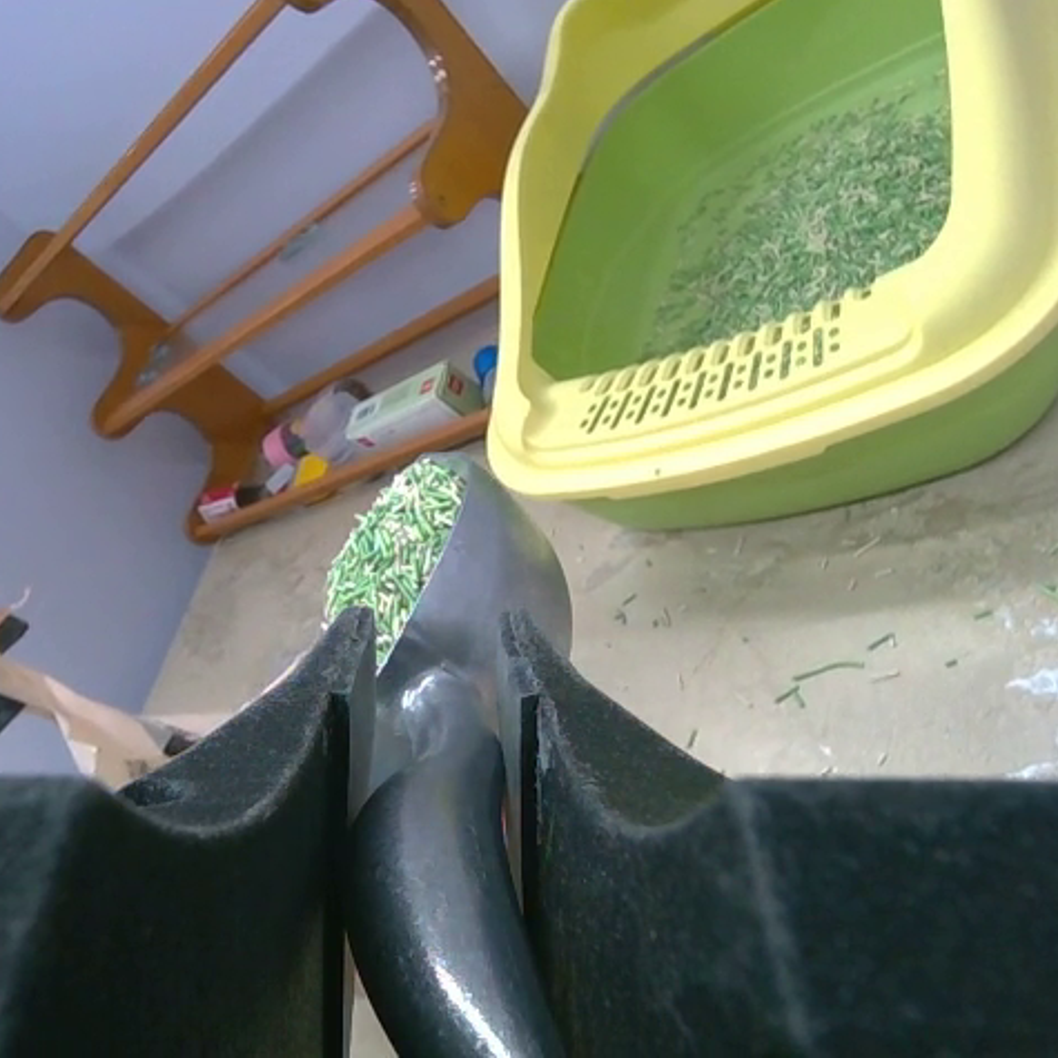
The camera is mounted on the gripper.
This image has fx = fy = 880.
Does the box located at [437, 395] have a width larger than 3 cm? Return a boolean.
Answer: true
